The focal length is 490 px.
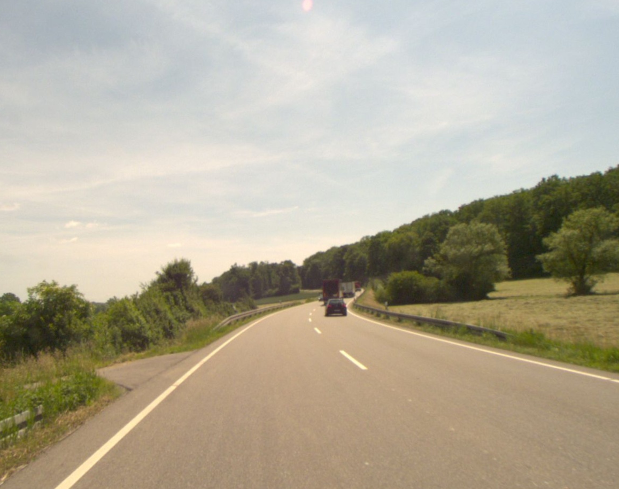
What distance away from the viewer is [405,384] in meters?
9.14

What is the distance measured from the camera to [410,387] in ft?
29.1

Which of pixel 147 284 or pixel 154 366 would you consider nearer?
pixel 154 366

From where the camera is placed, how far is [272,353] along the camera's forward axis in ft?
48.4

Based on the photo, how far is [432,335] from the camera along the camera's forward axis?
1991 cm

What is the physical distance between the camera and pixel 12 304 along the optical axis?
17.4 metres

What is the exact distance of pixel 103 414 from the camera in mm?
6715

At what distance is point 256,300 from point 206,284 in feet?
93.7

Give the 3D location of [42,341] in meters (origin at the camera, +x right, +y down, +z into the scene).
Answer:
(-10.32, 3.66, 17.14)

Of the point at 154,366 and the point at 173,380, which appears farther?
the point at 154,366

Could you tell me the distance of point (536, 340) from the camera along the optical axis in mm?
13522

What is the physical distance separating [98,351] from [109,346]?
1609 millimetres

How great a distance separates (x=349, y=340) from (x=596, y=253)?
64.0 m

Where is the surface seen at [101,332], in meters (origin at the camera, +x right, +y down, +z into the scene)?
(-10.55, 4.36, 22.87)

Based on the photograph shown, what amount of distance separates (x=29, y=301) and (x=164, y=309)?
12.8 m

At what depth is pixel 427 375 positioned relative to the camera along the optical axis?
10.2 meters

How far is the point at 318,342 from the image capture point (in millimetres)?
18069

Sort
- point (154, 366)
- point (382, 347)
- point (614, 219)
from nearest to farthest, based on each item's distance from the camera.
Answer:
point (154, 366) < point (382, 347) < point (614, 219)

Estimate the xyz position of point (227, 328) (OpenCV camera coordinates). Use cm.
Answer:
(-443, 441, 2481)

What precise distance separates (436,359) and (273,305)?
1847 inches

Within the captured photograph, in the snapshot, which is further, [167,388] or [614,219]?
[614,219]

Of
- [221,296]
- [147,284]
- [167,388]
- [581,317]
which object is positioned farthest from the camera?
[221,296]

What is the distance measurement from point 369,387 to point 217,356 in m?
6.61
